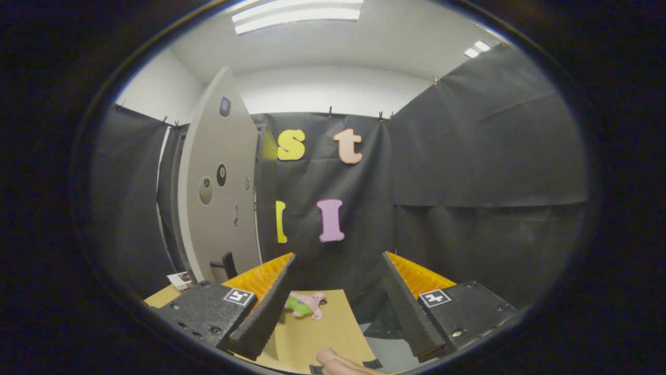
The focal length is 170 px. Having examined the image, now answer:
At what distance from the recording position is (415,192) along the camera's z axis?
85.2 cm

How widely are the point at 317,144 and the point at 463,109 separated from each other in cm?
91.4

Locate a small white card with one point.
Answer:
[180,280]

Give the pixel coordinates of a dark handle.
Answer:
[227, 264]

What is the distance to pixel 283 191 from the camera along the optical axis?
3.413ft

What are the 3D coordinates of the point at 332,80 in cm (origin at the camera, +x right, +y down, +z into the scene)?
(-4.8, -115.2, 124.0)

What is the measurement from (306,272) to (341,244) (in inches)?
14.06

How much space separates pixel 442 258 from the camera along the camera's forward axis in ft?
2.059

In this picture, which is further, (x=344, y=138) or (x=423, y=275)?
(x=344, y=138)

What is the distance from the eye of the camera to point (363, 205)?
1.110 m

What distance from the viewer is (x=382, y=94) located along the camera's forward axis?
125.7 centimetres

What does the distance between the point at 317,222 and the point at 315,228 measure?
0.149 ft

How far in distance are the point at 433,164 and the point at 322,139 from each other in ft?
2.394

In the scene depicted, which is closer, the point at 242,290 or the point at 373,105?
the point at 242,290

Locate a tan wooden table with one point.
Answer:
[333,325]

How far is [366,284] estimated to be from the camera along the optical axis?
3.449 ft

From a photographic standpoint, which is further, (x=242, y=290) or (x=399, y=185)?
(x=399, y=185)

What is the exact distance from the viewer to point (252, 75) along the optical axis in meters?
1.196

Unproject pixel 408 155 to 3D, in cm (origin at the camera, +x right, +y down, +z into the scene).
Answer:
(41.5, -22.9, 91.2)

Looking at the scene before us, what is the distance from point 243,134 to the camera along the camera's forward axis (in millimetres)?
386
